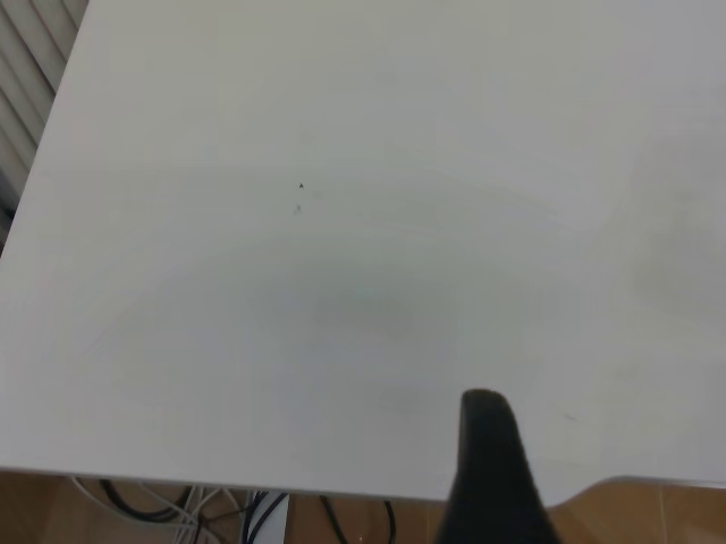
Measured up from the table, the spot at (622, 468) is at 0.0 cm.
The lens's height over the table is 46.9 cm.
